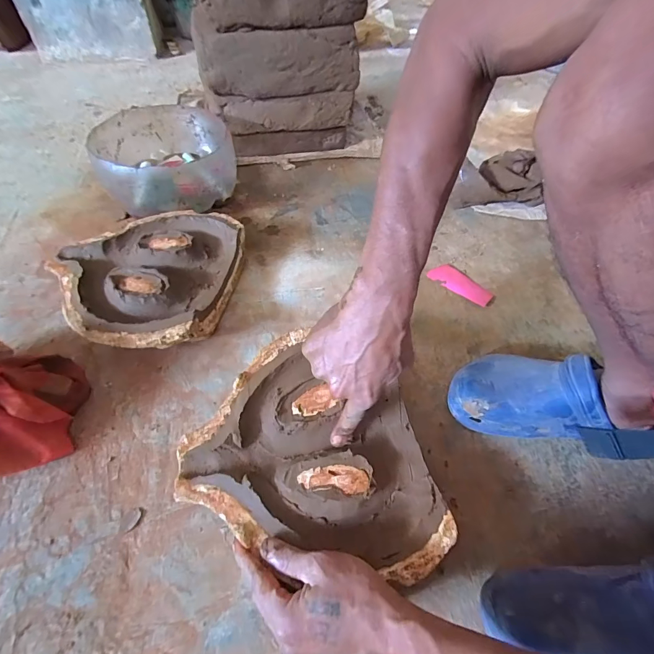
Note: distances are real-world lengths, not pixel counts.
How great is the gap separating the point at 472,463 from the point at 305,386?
22.1 centimetres

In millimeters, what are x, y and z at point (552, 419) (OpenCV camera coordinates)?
(263, 108, 419)

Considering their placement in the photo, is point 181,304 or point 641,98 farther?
point 181,304

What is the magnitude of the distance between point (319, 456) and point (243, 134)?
2.248ft

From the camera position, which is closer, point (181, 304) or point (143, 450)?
point (143, 450)

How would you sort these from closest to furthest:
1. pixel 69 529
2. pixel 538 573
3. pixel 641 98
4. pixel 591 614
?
pixel 641 98 < pixel 591 614 < pixel 538 573 < pixel 69 529

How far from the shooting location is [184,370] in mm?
494

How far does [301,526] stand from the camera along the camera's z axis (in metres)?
0.347

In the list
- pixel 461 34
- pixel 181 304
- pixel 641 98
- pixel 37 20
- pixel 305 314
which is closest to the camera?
pixel 641 98

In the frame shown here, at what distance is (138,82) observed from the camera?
3.502ft

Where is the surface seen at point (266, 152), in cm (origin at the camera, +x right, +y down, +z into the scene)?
(-13.5, -39.1, 80.3)

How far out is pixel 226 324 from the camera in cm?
54.3

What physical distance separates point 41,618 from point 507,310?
0.676m

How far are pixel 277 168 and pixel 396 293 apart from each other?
62.4cm

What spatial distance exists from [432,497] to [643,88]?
341 mm

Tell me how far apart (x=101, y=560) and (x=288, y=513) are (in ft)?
0.647

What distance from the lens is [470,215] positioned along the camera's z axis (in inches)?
28.44

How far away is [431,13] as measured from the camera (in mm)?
290

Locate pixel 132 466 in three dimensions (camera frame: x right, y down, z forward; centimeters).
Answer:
(-22.6, 16.2, 41.8)

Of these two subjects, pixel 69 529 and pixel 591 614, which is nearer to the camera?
pixel 591 614

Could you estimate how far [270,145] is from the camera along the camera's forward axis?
0.789 m

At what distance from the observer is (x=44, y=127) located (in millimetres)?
880

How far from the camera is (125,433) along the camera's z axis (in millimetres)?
441
